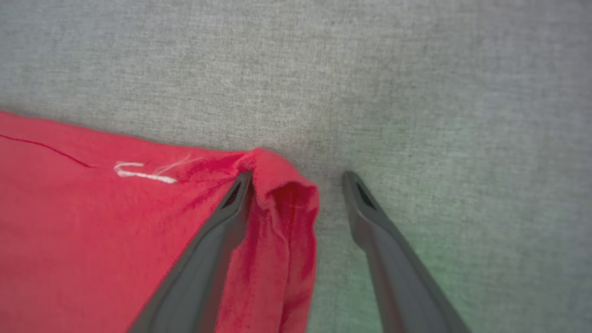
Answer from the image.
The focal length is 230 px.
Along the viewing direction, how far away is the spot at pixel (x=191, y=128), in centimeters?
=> The spot at pixel (x=191, y=128) sits about 9.9 cm away.
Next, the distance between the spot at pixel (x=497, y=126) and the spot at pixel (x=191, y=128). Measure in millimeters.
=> Straight line: 122 mm.
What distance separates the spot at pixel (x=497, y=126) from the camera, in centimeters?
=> The camera is 8.5 cm from the spot at pixel (x=497, y=126).
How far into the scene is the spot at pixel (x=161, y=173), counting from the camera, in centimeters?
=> Roughly 9.8 cm from the viewpoint.
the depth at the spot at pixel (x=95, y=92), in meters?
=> Depth: 0.105 m.
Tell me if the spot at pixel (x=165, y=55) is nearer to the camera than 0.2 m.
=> yes
